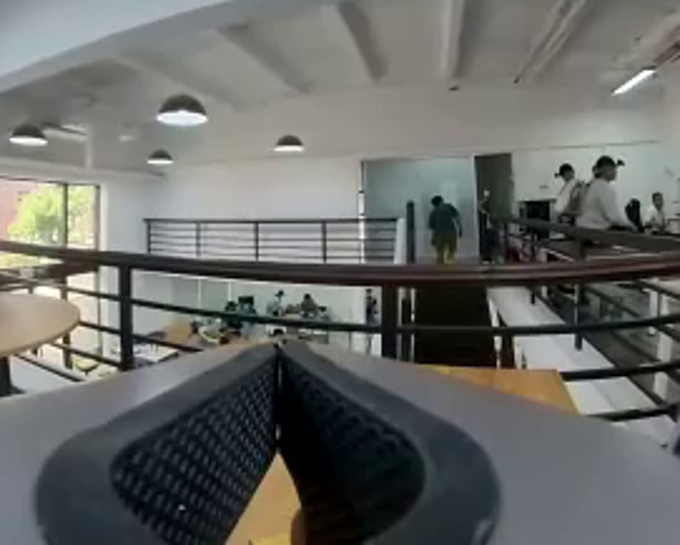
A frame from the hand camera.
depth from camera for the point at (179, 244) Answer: I'd say 7033 millimeters.
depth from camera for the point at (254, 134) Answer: I'd say 6779 millimeters.
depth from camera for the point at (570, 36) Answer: I'd say 4146 millimeters.
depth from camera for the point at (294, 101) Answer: I'd say 6596 millimeters.
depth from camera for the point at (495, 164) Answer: I'd say 6753 millimeters.
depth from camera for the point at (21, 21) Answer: I'd say 1618 millimeters.
